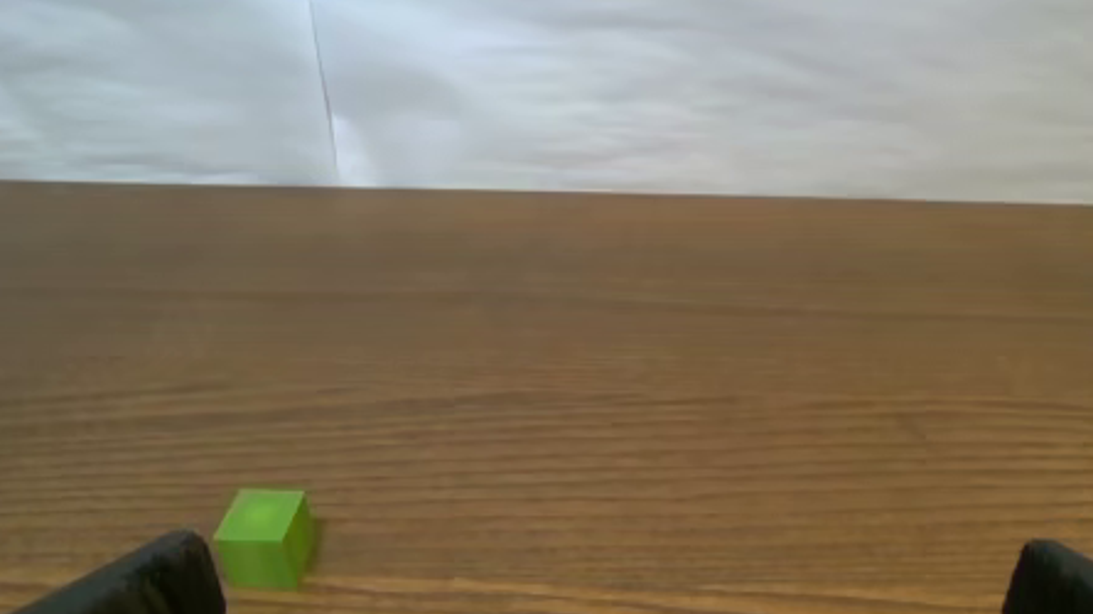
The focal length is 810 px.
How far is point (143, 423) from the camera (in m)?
0.395
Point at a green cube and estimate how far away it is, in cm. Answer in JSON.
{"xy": [264, 539], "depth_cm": 30.2}
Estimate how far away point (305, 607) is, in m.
0.305
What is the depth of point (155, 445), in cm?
38.1
